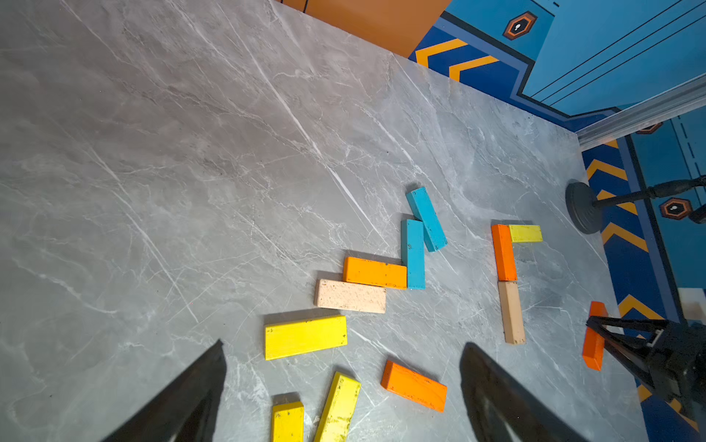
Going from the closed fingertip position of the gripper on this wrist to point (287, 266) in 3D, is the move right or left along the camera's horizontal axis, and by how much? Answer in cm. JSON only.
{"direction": "left", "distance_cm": 6.6}

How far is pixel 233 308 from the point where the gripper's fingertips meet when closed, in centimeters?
19.7

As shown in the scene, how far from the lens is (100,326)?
0.21 m

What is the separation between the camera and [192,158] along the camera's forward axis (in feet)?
0.88

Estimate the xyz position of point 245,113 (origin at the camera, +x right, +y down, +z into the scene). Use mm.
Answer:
(-122, -118, 301)

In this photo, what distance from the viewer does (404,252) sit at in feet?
1.13

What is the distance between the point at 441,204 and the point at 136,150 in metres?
0.40

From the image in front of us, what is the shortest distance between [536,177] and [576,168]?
7.26 inches

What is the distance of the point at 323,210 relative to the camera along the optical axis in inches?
12.40

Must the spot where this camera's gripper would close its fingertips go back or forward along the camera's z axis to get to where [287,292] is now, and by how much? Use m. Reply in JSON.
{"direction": "forward", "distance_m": 0.181}

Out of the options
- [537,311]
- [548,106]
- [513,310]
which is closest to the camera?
[513,310]

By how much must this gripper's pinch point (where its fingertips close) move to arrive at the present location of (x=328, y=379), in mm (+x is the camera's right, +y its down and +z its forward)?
(-19, 117, 178)

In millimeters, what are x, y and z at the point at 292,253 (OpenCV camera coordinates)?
(-61, 39, 288)

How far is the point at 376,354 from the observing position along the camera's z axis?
30.2 cm

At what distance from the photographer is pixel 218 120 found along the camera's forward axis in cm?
28.7

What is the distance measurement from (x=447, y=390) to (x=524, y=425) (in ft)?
1.06

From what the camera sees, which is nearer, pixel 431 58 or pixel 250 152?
pixel 250 152

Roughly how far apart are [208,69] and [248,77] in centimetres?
4.5

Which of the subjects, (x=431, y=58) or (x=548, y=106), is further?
(x=548, y=106)

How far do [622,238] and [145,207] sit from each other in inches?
36.91

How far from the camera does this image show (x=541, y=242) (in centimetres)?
48.5

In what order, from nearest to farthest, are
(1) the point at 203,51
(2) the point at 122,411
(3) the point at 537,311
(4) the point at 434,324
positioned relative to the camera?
(2) the point at 122,411, (1) the point at 203,51, (4) the point at 434,324, (3) the point at 537,311

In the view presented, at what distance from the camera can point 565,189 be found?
0.57 meters

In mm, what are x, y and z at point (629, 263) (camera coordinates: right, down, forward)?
(670, 101, 582)

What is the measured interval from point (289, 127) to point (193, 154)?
0.376 feet

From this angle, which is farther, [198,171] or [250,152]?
[250,152]

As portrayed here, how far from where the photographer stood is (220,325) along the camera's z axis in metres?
0.24
